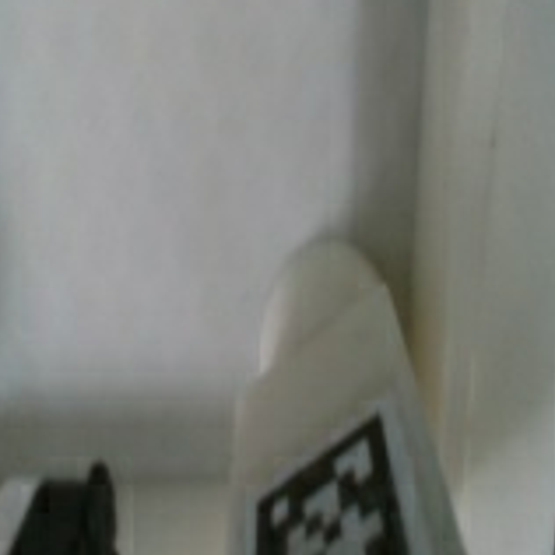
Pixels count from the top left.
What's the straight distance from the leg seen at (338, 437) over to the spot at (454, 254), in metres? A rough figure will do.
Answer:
Around 0.03 metres, point to point.
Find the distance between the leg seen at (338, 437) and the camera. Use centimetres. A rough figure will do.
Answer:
Depth: 8 centimetres.
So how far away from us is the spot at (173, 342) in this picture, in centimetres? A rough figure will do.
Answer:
Depth: 13 centimetres.
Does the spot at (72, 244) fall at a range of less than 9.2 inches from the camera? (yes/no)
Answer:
yes
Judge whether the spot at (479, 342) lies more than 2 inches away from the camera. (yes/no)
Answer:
yes
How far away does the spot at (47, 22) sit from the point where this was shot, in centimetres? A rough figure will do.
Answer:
I'd say 12 centimetres.
